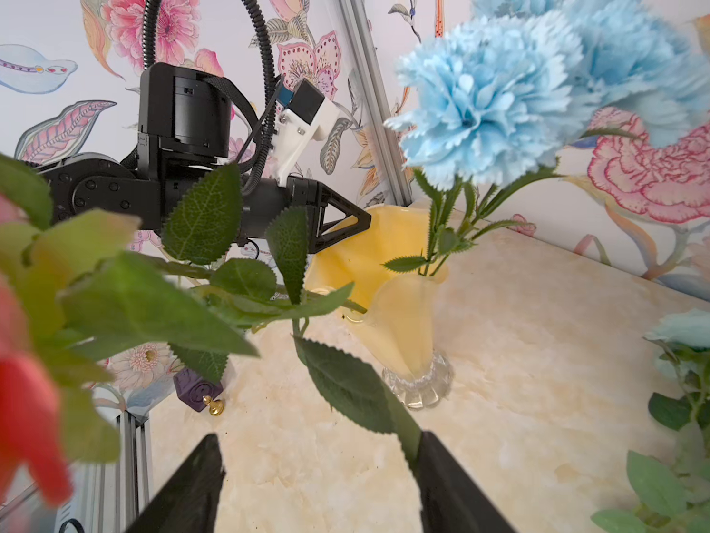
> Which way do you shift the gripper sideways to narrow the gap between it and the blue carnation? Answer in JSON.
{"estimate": "right"}
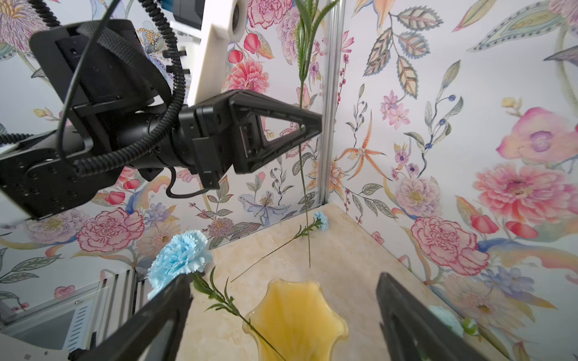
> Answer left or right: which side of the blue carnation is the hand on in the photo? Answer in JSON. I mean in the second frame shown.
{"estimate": "right"}
